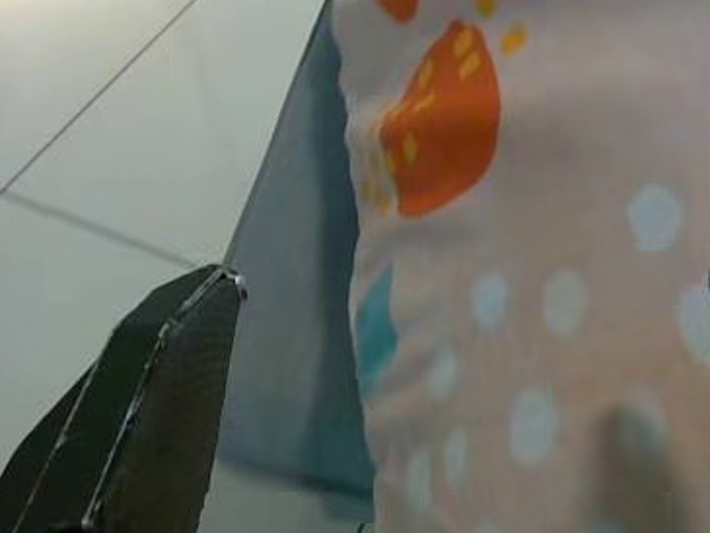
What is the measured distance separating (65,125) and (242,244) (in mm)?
731

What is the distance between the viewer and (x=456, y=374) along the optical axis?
0.196m

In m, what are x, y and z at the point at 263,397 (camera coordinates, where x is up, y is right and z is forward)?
(-0.054, -0.038, 0.341)

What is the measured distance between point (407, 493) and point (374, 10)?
164 millimetres

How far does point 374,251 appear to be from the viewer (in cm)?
24.3

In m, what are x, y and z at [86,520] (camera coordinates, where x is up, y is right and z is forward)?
(-0.021, -0.022, 0.070)

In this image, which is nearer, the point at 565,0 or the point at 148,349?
the point at 148,349

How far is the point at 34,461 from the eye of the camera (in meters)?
0.076

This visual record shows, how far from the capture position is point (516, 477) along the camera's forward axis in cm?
17.0

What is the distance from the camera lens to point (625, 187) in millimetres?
173

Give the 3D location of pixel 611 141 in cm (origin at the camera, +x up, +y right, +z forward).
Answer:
(2.9, 5.9, 17.8)

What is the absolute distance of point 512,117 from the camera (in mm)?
205

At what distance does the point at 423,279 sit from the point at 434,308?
0.036ft

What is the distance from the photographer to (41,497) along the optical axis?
0.072 metres

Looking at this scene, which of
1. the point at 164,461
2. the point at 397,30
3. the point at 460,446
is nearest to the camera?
the point at 164,461

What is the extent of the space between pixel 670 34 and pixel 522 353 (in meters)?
0.083

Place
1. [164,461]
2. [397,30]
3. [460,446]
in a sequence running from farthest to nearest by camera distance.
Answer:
[397,30]
[460,446]
[164,461]

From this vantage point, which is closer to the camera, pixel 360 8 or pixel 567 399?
pixel 567 399

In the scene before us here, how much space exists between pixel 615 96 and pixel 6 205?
37.24 inches

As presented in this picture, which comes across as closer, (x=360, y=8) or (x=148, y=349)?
(x=148, y=349)

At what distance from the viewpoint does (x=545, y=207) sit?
0.190 meters

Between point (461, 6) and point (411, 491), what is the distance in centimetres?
14.2

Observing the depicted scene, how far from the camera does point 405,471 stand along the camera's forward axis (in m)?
0.203
